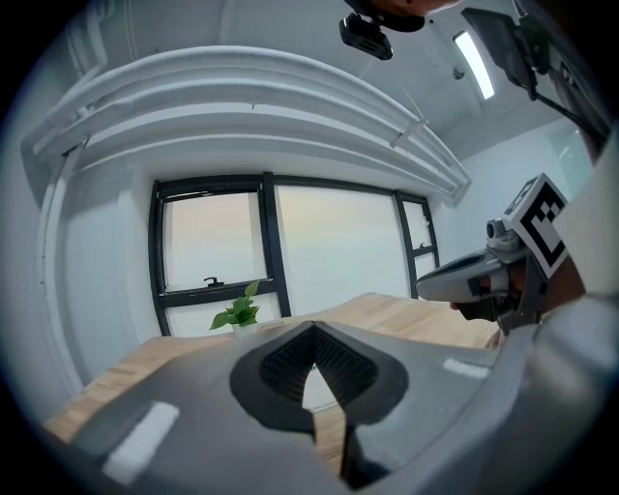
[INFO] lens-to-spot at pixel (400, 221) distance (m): 1.7
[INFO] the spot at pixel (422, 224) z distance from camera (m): 2.0
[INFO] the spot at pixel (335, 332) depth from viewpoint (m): 0.1
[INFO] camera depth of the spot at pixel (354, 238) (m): 1.4
